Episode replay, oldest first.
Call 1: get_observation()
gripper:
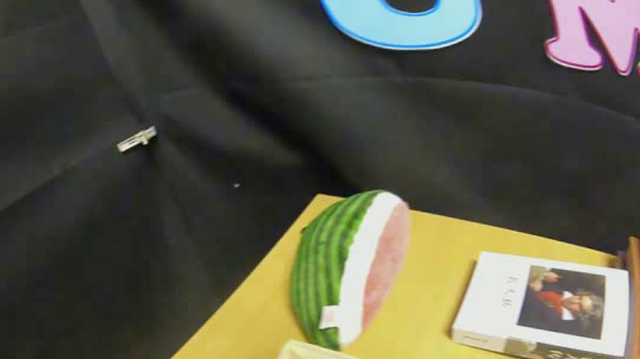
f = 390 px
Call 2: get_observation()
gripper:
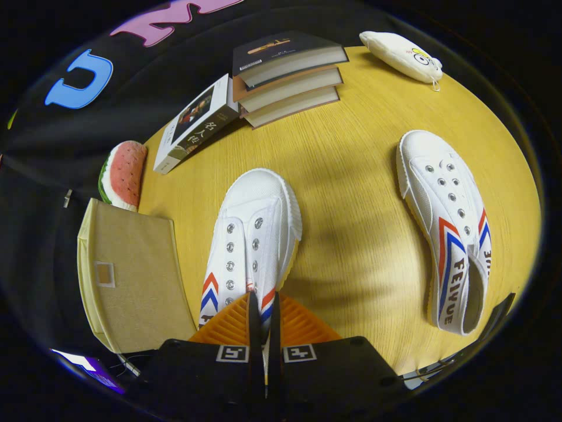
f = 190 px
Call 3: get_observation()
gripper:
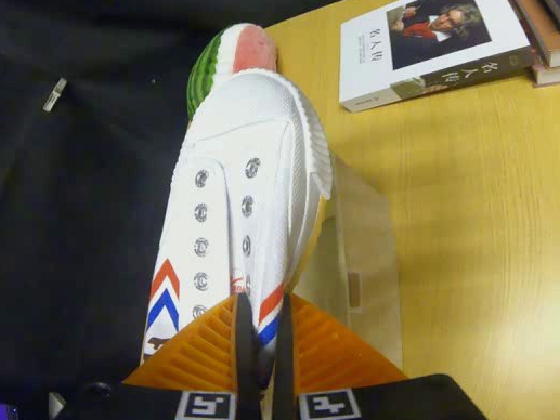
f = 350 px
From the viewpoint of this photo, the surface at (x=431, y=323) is 0.359 metres away.
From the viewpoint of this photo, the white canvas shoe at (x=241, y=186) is 0.151 metres away.
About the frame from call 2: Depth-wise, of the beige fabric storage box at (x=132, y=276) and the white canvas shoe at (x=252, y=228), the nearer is the white canvas shoe.
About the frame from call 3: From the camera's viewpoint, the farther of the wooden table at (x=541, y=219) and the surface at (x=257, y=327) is the wooden table at (x=541, y=219).
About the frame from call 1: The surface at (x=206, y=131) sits 0.954 metres from the camera.
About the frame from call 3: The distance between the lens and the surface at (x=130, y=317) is 0.997 metres.
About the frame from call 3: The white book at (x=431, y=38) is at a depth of 0.381 metres.
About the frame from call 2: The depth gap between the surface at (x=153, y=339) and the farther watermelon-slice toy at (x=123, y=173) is 0.238 metres.
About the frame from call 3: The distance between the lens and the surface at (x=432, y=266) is 0.379 metres.
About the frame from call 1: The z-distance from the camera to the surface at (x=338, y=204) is 0.663 metres.
